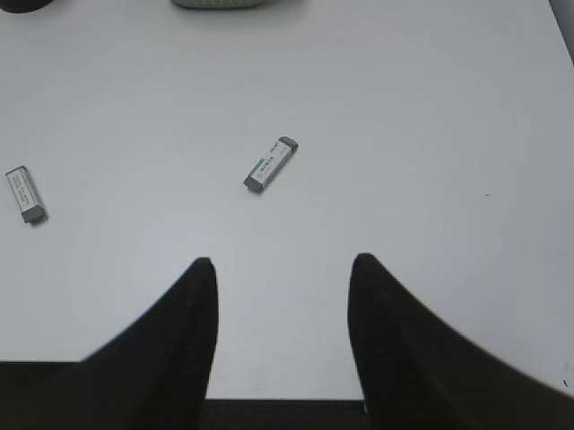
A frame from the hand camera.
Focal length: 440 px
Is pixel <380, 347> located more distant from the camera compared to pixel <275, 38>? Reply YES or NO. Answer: NO.
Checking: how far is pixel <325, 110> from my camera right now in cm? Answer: 41.7 cm.
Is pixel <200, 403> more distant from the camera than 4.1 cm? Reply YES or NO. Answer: YES.
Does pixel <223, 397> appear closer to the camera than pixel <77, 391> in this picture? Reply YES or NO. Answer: NO.
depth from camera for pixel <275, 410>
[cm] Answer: 30.6 cm.
